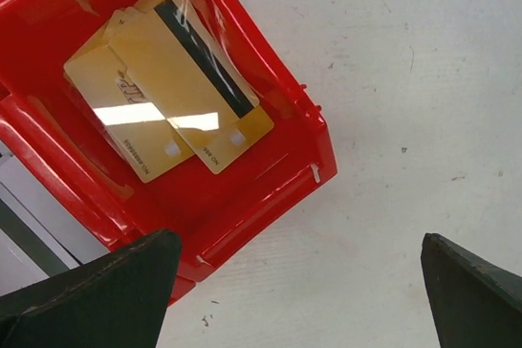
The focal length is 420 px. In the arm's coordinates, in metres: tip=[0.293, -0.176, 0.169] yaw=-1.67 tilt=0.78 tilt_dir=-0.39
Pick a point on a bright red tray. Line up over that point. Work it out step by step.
Bright red tray: at (306, 117)
Spot straight below the gripper: (253, 191)
Offset right in the image ≈ 0.023 m
Offset up in the image ≈ 0.048 m
Image right, in the arm's axes = (cos(yaw), sin(yaw)) = (cos(-1.67), sin(-1.67)) = (-0.099, -0.995)
Image up, in the arm's axes = (-sin(yaw), cos(yaw)) = (0.995, -0.099)
Move = offset right × image right + offset up × image up = 0.023 × (-0.099, -0.995) + 0.048 × (0.995, -0.099) = (0.045, -0.028) m
New position = tip + move = (0.293, -0.176) + (0.045, -0.028) = (0.338, -0.204) m
Length of the move = √(0.045² + (-0.028)²) = 0.053 m
Already lined up (within 0.02 m)? 0.053 ≥ 0.02, so no
